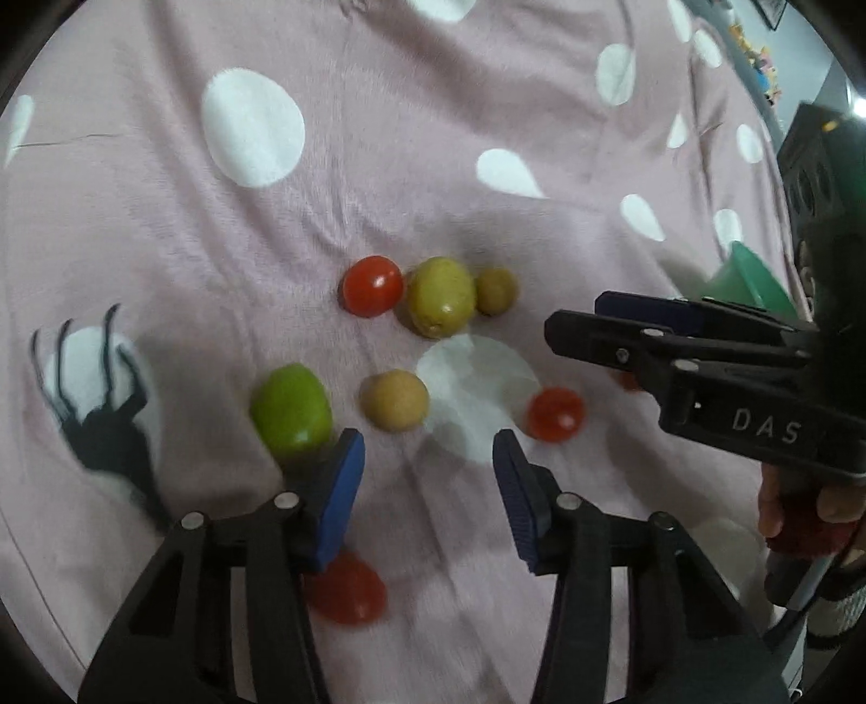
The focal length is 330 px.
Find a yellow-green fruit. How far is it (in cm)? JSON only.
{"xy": [440, 299], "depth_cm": 15.6}
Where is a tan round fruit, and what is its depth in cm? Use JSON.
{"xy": [497, 289], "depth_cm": 17.9}
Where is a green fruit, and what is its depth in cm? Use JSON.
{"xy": [290, 409], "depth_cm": 11.5}
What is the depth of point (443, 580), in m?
0.11
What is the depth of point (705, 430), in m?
0.06
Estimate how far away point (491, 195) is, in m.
0.21
